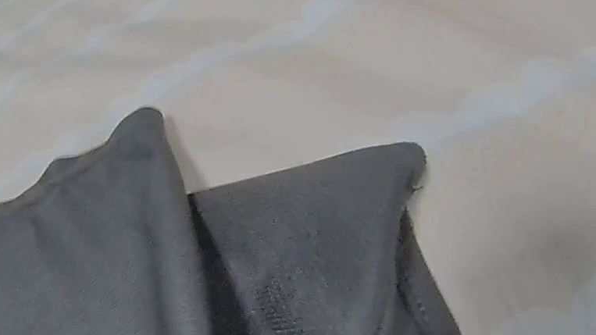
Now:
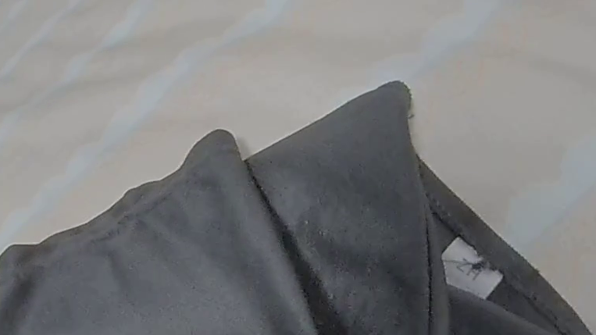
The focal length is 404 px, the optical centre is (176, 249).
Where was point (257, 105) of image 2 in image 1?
[257, 129]
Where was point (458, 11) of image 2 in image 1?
[514, 80]
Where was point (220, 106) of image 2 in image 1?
[219, 120]
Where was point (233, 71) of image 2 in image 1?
[244, 85]
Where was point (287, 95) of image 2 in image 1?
[291, 127]
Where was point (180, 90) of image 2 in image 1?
[184, 91]
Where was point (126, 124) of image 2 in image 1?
[121, 114]
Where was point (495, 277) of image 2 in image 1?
out of view
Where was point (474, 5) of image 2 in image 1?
[534, 78]
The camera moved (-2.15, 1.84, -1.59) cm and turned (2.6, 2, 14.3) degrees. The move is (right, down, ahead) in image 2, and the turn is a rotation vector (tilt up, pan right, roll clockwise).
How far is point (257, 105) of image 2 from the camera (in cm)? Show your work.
Same point in image 1: (257, 129)
Lens distortion: too large to triangulate
Depth ≈ 17.4 cm
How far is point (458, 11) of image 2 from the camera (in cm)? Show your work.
Same point in image 1: (514, 80)
Lens distortion: too large to triangulate
Depth ≈ 13.8 cm
